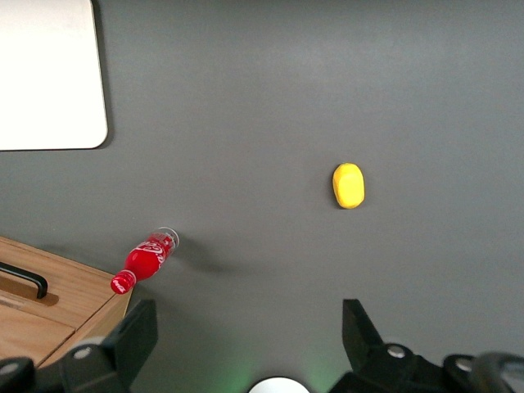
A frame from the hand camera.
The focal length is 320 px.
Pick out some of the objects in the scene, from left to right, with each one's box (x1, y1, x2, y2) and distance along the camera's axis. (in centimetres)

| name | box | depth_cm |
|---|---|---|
| wooden drawer cabinet | [0, 237, 130, 366] | 51.6 |
| white rectangular board | [0, 0, 107, 151] | 55.7 |
| red soda bottle | [111, 227, 179, 295] | 49.7 |

